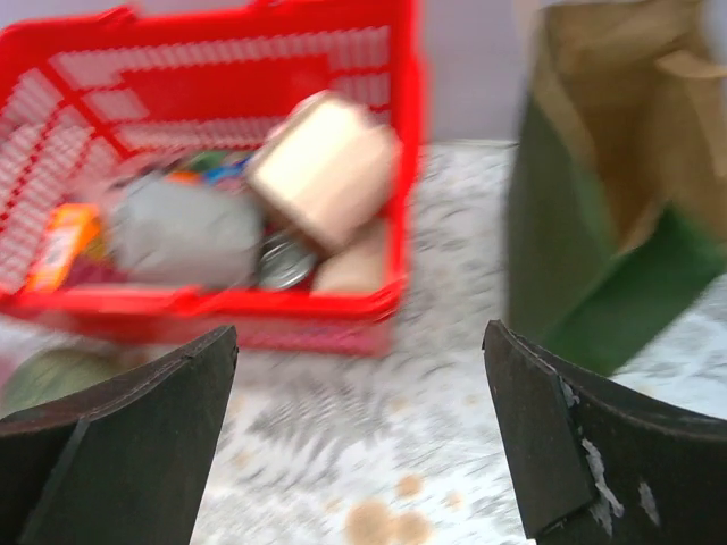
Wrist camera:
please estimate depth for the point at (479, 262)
Estimated at 537 millimeters.
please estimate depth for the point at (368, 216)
Estimated at 416 millimeters.
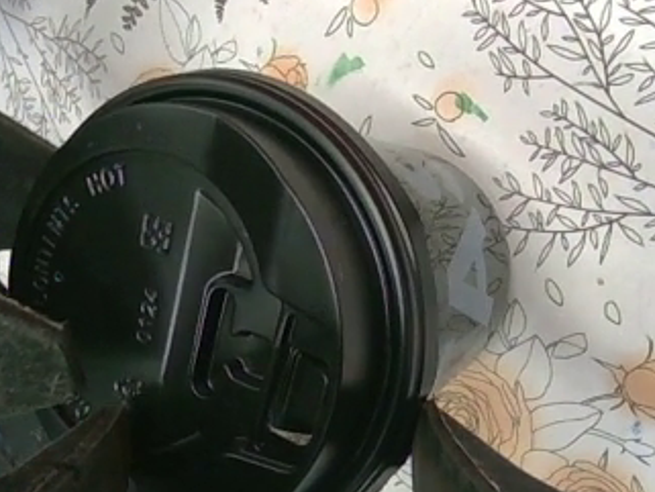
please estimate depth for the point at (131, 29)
Estimated at 290 millimeters.
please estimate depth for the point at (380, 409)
Estimated at 131 millimeters.
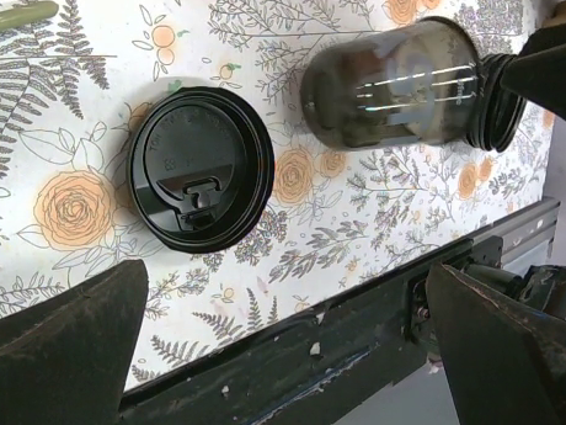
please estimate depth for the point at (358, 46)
Estimated at 287 millimeters.
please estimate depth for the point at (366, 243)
Estimated at 412 millimeters.
